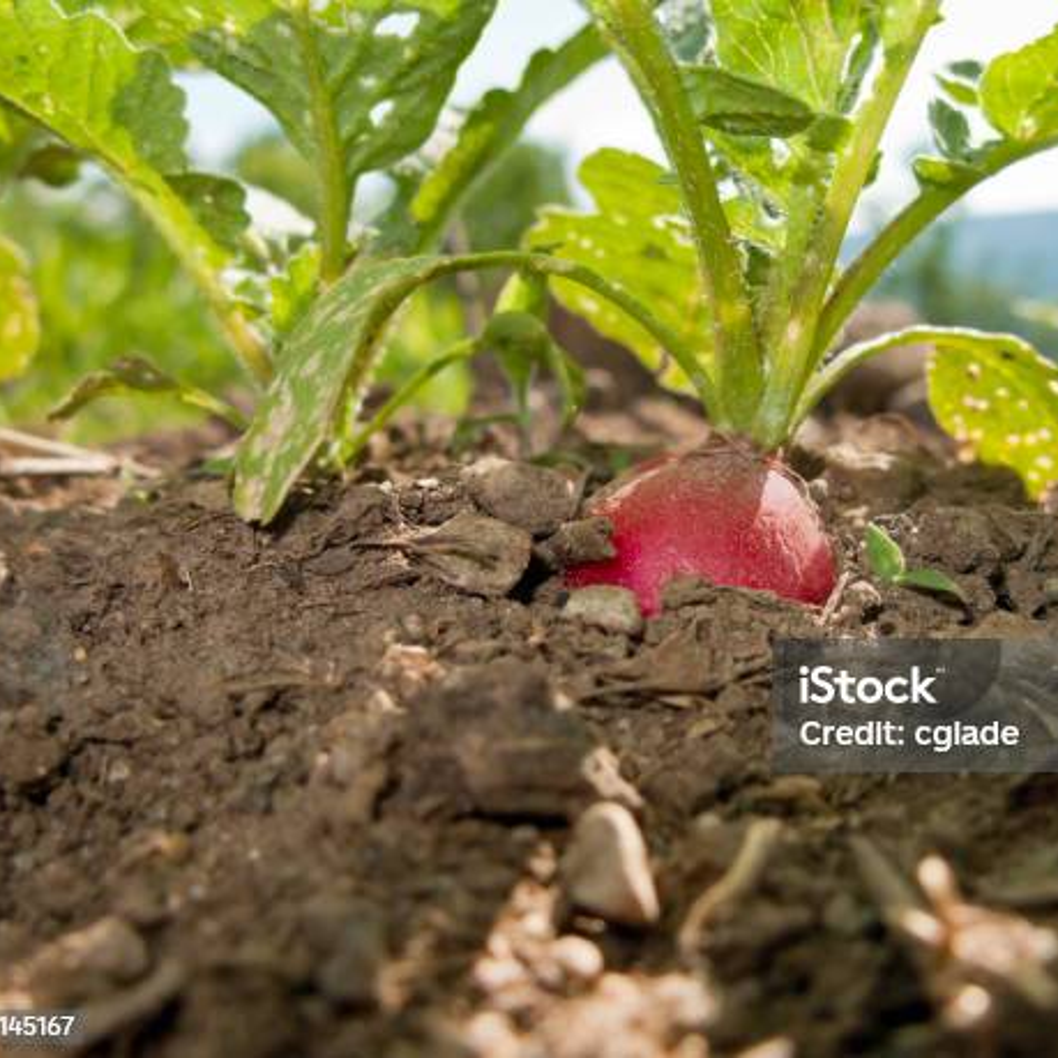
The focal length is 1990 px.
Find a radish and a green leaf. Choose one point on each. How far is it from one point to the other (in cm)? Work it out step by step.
Radish: at (713, 529), depth ~ 23.1 cm
Green leaf: at (351, 353), depth ~ 22.5 cm
Difference in the image plane ~ 4.6 cm
Depth difference = 23.1 - 22.5 = 0.6 cm
Straight-line distance = sqrt(difference in the image plane**2 + depth difference**2) = sqrt(4.6**2 + 0.6**2) = 4.6 cm
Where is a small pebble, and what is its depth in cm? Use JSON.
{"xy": [609, 867], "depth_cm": 18.6}
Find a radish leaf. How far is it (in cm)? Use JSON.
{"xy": [632, 257], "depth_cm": 28.8}
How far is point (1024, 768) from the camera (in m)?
0.202
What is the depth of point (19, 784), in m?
0.208
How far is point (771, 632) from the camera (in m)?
0.220
